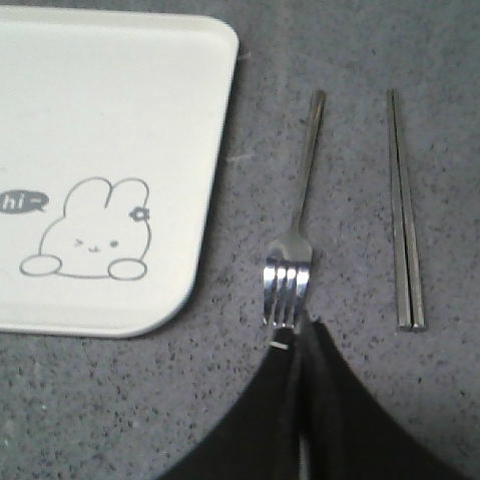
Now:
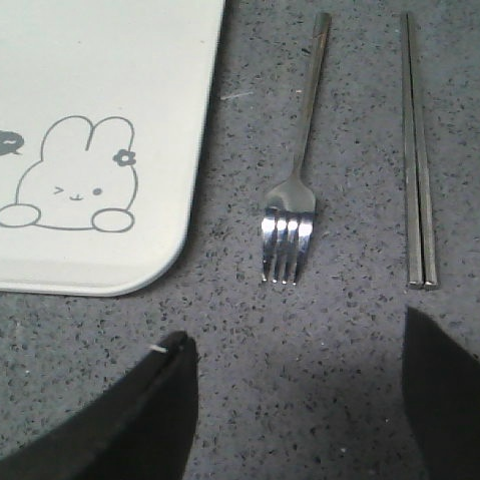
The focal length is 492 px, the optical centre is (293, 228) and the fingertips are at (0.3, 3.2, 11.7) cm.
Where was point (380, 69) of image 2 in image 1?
[369, 137]
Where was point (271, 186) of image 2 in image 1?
[271, 239]
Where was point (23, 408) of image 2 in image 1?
[39, 441]
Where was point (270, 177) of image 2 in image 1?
[270, 231]
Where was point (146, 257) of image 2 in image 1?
[157, 302]
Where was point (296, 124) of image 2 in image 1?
[294, 184]
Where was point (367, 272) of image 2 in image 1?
[360, 315]
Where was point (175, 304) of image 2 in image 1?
[183, 344]
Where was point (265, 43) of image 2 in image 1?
[266, 115]
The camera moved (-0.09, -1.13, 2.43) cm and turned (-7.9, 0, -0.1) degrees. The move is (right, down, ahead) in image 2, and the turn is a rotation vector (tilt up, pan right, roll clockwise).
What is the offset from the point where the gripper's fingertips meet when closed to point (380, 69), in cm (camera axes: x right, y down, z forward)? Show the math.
In image 1: (369, 137)
Lens distortion: small
With the camera's turn undone = (369, 137) rotated by (7.9, 0, 0.1) degrees = (372, 65)
Shift in x = 372 - 380 = -8 px, too small to triangulate
Estimated depth: about 29.7 cm
Right of the camera = (x - centre x) * depth / focal length = (380 - 293) * 29.7 / 492 = 5.3 cm
Down from the camera = (y - centre y) * depth / focal length = (69 - 228) * 29.7 / 492 = -9.6 cm
From the fingertips = (right, down, depth) - fingertips = (5.3, -9.6, 29.7) - (0.3, 3.2, 11.7) = (5.0, -12.8, 18.0) cm
Between the fingers? no
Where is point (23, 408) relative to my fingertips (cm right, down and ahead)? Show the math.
In image 1: (39, 441)
Lens distortion: small
With the camera's turn undone = (39, 441) rotated by (7.9, 0, 0.1) degrees = (51, 364)
Shift in y = 364 - 408 = -44 px
Pixels from centre = 364 - 228 = 136 px
Depth = (focal length * move down - pixels from centre * move ahead) / shift = (492 * (-1.13) - 136 * 2.43) / (-44) = (-555.96 - 330.48) / (-44) = -886.44 / (-44) = 20.1 cm
Right of the camera: about -10.9 cm
Down from the camera: about 7.2 cm
From the fingertips = (right, down, depth) - fingertips = (-10.9, 7.2, 20.1) - (0.3, 3.2, 11.7) = (-11.2, 4.0, 8.4) cm
Between the fingers? no
